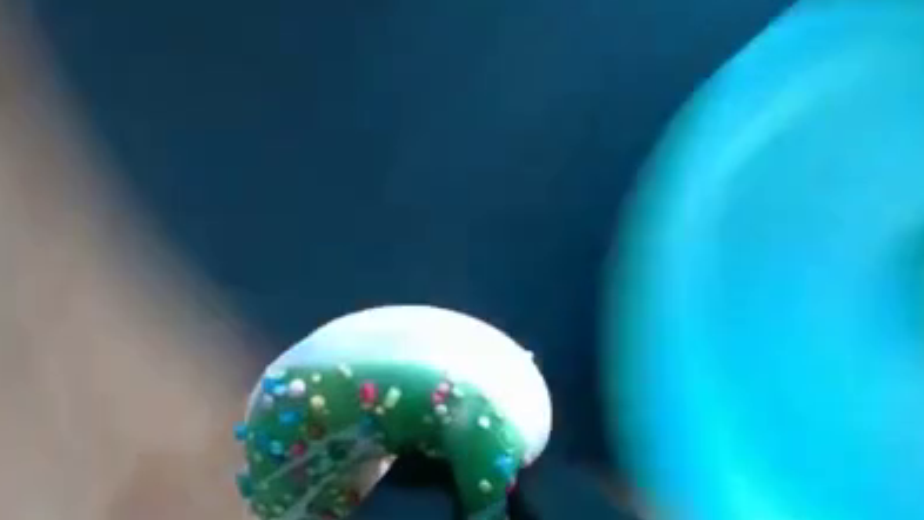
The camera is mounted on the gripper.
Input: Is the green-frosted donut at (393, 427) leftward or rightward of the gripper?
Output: Left.
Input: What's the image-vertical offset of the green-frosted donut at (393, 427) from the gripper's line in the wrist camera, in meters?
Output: Nudge it 0.014 m up.
